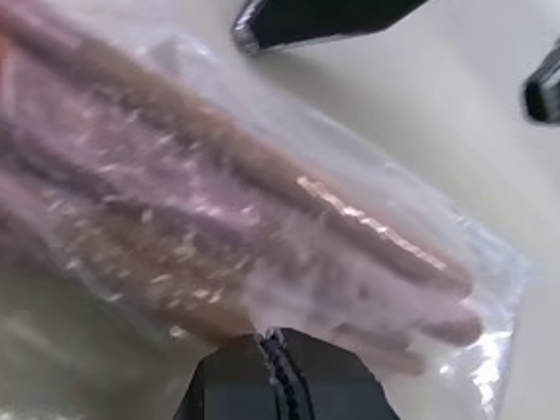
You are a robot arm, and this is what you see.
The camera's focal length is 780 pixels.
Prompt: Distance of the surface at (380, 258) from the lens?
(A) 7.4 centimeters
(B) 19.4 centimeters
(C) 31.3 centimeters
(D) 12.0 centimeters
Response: (D) 12.0 centimeters

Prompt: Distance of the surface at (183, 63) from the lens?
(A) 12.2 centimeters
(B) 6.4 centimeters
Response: (A) 12.2 centimeters

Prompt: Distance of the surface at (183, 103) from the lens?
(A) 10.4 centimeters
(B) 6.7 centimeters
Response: (A) 10.4 centimeters

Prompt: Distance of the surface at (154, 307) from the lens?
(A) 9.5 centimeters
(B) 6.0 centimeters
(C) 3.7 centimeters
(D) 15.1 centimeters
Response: (A) 9.5 centimeters

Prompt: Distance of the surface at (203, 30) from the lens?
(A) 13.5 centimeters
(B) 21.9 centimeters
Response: (A) 13.5 centimeters

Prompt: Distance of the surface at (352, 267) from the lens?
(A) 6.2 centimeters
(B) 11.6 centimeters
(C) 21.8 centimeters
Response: (B) 11.6 centimeters

